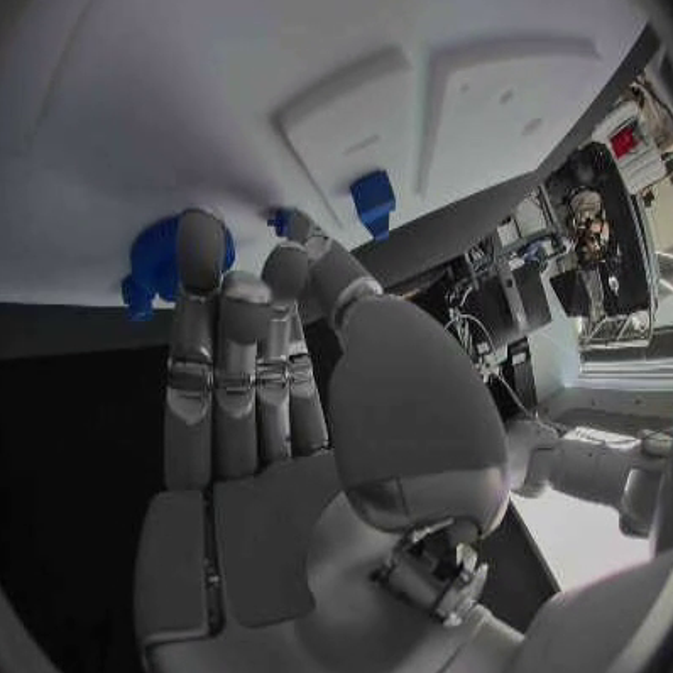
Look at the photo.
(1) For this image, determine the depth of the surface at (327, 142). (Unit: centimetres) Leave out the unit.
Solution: 7.8
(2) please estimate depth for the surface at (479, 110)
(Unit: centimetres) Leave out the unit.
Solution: 7.8
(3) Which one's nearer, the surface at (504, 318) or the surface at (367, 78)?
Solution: surface at (367, 78)
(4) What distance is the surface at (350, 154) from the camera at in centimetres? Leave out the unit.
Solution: 8.9
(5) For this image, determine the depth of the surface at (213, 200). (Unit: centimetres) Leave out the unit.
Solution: 8.9
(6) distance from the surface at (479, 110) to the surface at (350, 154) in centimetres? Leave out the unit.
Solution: 7.1
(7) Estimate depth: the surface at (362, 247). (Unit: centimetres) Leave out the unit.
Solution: 24.6
